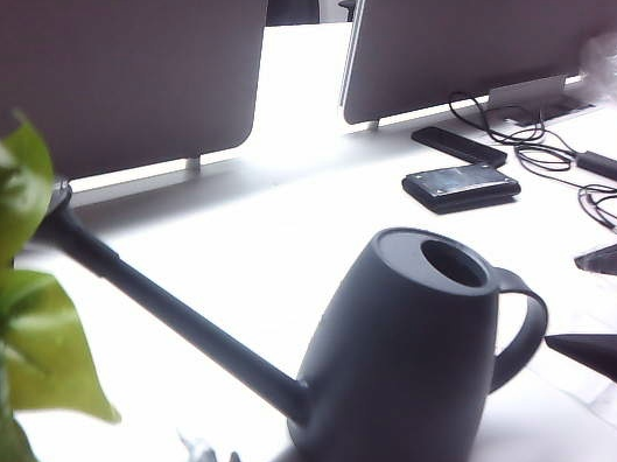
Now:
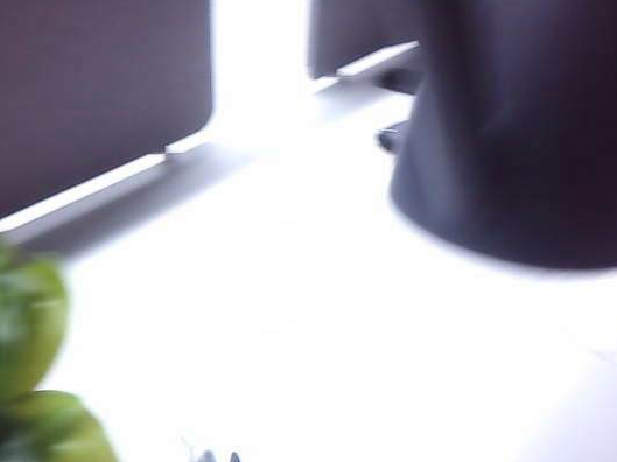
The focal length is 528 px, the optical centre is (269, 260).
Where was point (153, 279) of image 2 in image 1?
[158, 273]
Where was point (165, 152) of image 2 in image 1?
[196, 160]
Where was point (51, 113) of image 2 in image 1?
[92, 96]
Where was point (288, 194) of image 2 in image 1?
[312, 219]
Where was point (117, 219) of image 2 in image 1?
[135, 214]
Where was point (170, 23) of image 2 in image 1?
[225, 35]
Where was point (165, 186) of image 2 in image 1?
[190, 192]
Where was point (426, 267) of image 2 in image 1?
hidden
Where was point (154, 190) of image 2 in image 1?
[178, 194]
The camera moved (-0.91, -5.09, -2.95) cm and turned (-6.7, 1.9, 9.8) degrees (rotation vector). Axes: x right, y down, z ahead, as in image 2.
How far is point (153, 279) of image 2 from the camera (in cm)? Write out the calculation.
In image 1: (158, 273)
Lens distortion: small
Corrected for the turn = (158, 273) rotated by (6.7, -1.9, -9.8) degrees = (138, 232)
Parallax in y = 232 - 279 = -47 px
Pixels from centre = 232 - 260 = -28 px
Depth = (focal length × move down - pixels from centre × move ahead) / parallax = (528 × (-5.09) - (-28) × (-2.95)) / (-47) = (-2687.52 - 82.6) / (-47) = -2770.12 / (-47) = 58.9 cm
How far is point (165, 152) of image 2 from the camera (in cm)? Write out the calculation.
In image 1: (196, 160)
Lens distortion: small
Corrected for the turn = (196, 160) rotated by (6.7, -1.9, -9.8) degrees = (154, 110)
Parallax in y = 110 - 152 = -42 px
Pixels from centre = 110 - 260 = -150 px
Depth = (focal length × move down - pixels from centre × move ahead) / parallax = (528 × (-5.09) - (-150) × (-2.95)) / (-42) = (-2687.52 - 442.5) / (-42) = -3130.02 / (-42) = 74.5 cm
